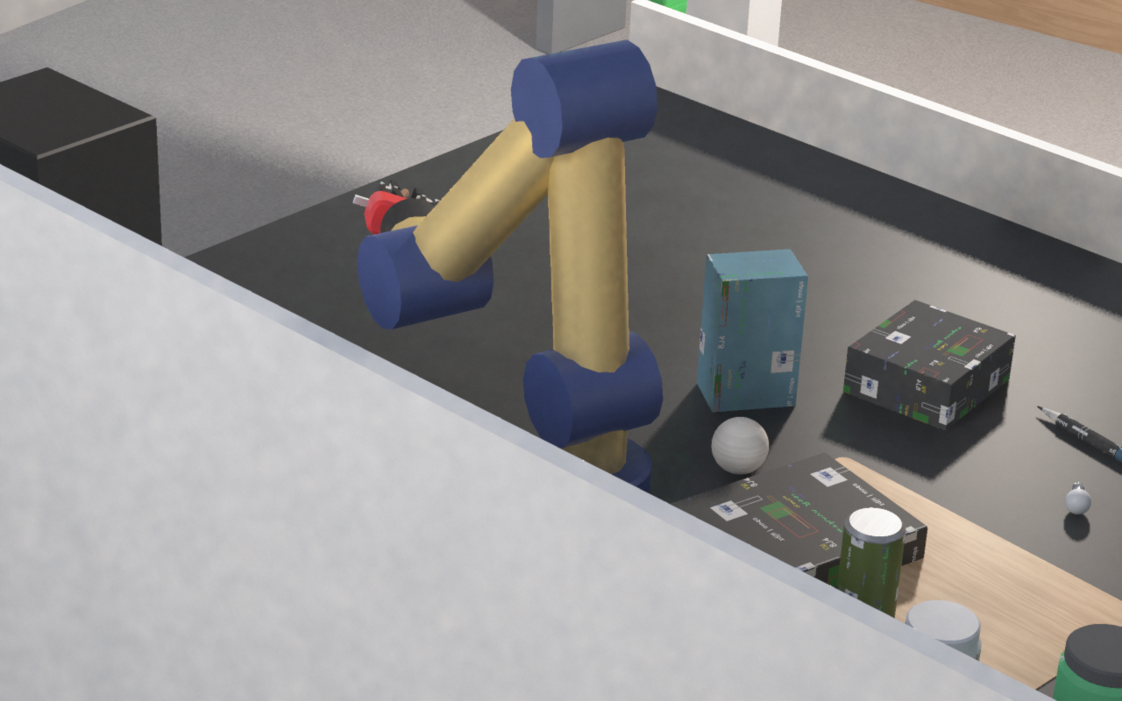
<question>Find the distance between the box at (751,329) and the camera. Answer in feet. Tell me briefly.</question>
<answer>Approximately 8.2 feet.</answer>
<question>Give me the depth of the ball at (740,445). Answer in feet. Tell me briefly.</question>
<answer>Approximately 7.9 feet.</answer>
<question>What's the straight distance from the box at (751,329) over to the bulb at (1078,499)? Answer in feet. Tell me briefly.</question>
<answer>1.2 feet or so.</answer>
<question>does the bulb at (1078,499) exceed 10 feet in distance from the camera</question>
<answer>no</answer>
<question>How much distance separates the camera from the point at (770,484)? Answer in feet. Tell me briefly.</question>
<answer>7.7 feet.</answer>
